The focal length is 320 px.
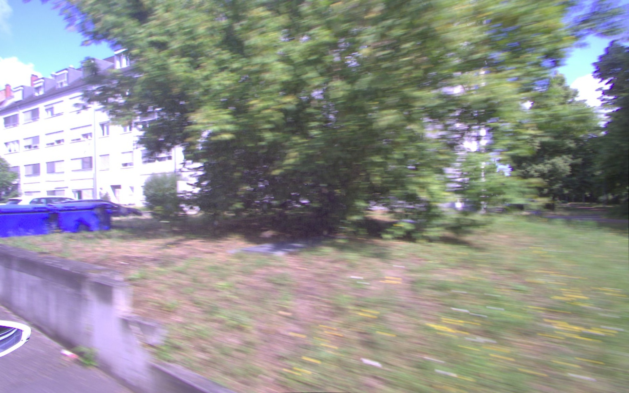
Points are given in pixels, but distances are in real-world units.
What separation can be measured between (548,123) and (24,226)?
10448 millimetres

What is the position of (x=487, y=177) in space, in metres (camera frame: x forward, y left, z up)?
(4.55, -2.44, 0.34)

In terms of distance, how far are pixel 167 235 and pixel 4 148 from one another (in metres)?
51.9

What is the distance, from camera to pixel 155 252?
461 cm

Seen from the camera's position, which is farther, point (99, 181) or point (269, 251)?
point (99, 181)

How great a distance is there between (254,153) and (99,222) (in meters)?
5.88

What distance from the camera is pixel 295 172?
15.8 feet

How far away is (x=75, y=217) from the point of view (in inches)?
315

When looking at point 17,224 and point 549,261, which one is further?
point 17,224

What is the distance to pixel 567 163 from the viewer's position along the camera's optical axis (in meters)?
30.3

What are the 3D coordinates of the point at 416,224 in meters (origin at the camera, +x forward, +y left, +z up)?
(5.31, -1.68, -0.34)

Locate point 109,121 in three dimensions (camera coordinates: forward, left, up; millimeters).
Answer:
(5441, 3481, 1326)

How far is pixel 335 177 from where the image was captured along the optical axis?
631 cm

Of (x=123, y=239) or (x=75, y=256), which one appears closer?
(x=75, y=256)

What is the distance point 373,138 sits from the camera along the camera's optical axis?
4340mm

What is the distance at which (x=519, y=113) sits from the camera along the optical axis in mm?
5501

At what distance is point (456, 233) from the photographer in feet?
19.7

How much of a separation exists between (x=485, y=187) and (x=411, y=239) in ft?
4.44

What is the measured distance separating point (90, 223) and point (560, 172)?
34470 millimetres

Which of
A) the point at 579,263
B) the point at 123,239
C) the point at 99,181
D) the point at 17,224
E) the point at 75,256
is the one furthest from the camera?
the point at 99,181

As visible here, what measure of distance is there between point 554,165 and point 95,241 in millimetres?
34425

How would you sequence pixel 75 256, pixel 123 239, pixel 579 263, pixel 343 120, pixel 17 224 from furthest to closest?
pixel 17 224 → pixel 123 239 → pixel 579 263 → pixel 75 256 → pixel 343 120

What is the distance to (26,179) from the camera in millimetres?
39259
